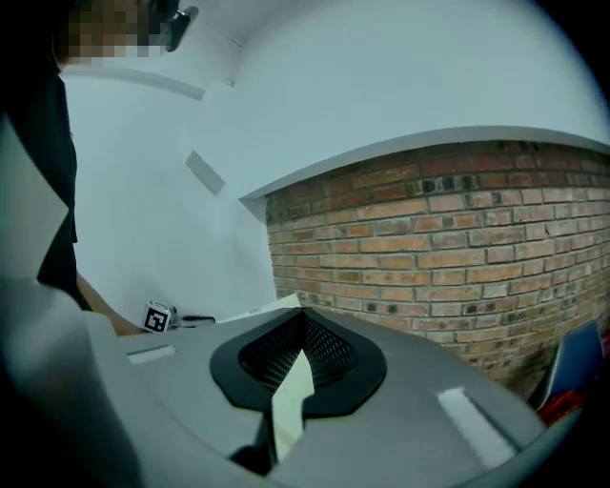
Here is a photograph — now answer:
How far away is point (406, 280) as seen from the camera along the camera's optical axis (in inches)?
16.68

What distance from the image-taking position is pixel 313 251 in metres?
0.624

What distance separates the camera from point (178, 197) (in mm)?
537

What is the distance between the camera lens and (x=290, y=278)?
2.339ft

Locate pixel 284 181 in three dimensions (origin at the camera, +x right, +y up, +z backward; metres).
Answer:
(-0.083, 0.230, -0.540)

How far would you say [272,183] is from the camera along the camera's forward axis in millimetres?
533

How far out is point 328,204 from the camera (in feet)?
1.857

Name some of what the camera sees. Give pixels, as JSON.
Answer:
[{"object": "folder", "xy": [288, 401]}]

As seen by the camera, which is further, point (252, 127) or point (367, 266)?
point (252, 127)

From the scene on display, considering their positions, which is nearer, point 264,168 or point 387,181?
point 387,181

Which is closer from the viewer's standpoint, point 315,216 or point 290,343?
point 290,343

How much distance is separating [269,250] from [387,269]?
58.9cm

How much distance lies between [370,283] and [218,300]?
678 millimetres

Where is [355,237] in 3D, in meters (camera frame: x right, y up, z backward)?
(0.183, 0.008, -0.518)

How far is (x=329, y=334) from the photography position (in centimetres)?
7.5

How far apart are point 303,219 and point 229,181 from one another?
0.405 metres

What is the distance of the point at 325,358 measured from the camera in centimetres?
7.5

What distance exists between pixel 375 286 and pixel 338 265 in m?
0.160
